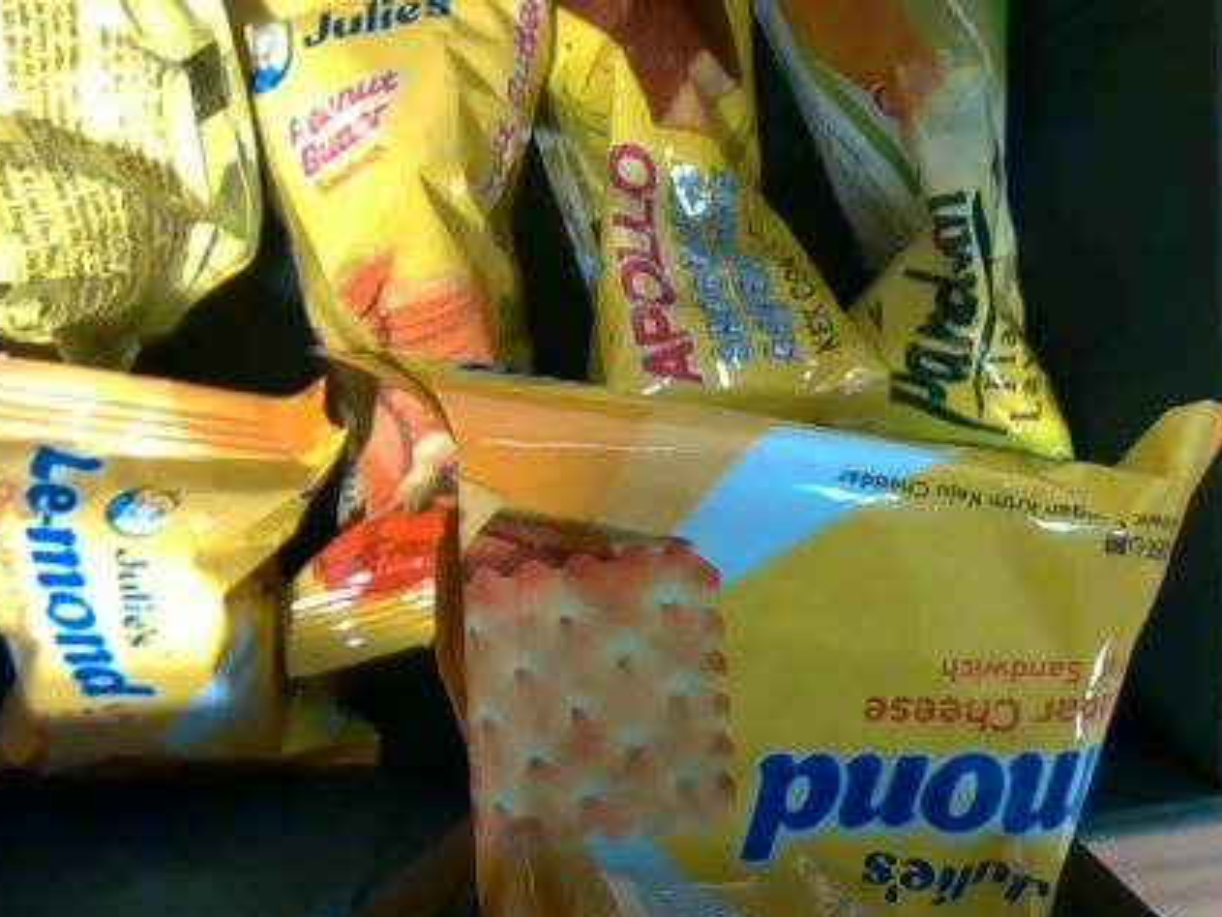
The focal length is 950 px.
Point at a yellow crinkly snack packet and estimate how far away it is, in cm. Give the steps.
Location: (91, 491)
Endpoints: (79, 374), (105, 762)
Size in the image = √((105 - 79)² + (762 - 374)²) = 389 px
Physical size ≈ 5.7 cm
Depth = focal length · physical size / size in the image = 950 · 5.7 / 389 = 13.9 cm
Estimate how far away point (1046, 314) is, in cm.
17.0
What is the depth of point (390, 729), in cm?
17.5
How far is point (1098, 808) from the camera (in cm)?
12.7
